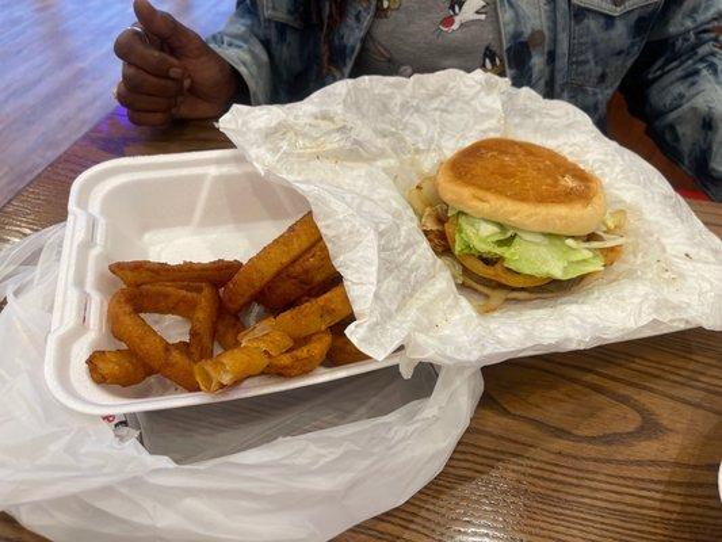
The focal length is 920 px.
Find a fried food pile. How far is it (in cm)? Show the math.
Location: (218, 319)
Edge pixels: (91, 354), (346, 294)
Apparent size = √((346 − 91)² + (354 − 294)²) = 262 px
Physical size ≈ 14.8 cm
Distance = focal length × physical size / apparent size = 920 × 14.8 / 262 = 52.0 cm
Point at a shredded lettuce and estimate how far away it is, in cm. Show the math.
Location: (524, 249)
Edge pixels: (457, 232), (600, 268)
Apparent size = √((600 − 457)² + (268 − 232)²) = 147 px
Physical size ≈ 9.3 cm
Distance = focal length × physical size / apparent size = 920 × 9.3 / 147 = 58.2 cm
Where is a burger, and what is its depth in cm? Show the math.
Location: (516, 220)
Edge pixels: (408, 195), (622, 244)
Apparent size = √((622 − 408)² + (244 − 195)²) = 220 px
Physical size ≈ 13.9 cm
Distance = focal length × physical size / apparent size = 920 × 13.9 / 220 = 58.1 cm
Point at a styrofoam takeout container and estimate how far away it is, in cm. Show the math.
Location: (167, 235)
Edge pixels: (56, 397), (243, 159)
Apparent size = √((243 − 56)² + (397 − 159)²) = 303 px
Physical size ≈ 20.4 cm
Distance = focal length × physical size / apparent size = 920 × 20.4 / 303 = 61.9 cm
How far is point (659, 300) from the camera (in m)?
0.55
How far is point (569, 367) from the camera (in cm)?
55.0
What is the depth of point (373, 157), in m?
0.64
